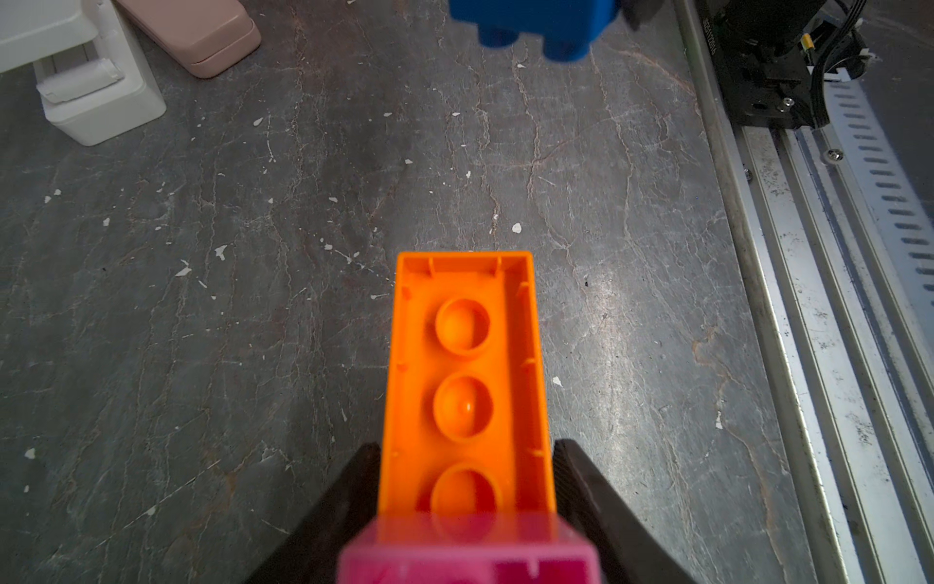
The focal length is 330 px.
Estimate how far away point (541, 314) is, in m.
0.203
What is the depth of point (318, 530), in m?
0.058
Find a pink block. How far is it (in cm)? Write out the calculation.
Position in the image: (543, 538)
Opposite edges: (344, 548), (594, 548)
Size in the image = 594 - 344 = 250 px
True size ≈ 3.9 cm
Distance from the camera = focal length × true size / size in the image = 330 × 3.9 / 250 = 5.1 cm
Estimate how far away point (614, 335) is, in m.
0.197
